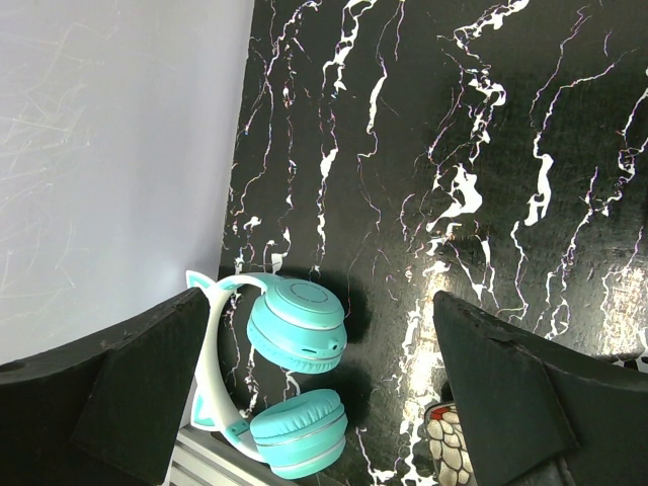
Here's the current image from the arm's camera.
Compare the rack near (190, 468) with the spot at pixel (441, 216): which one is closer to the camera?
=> The spot at pixel (441, 216)
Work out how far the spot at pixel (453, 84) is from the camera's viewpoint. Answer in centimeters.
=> Approx. 31.1 cm
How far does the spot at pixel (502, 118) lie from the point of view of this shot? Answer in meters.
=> Approx. 0.296 m
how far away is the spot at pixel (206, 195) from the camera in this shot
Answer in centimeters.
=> Approx. 42.3 cm
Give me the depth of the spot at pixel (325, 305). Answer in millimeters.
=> Approx. 323 mm
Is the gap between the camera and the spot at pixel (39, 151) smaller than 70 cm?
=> Yes
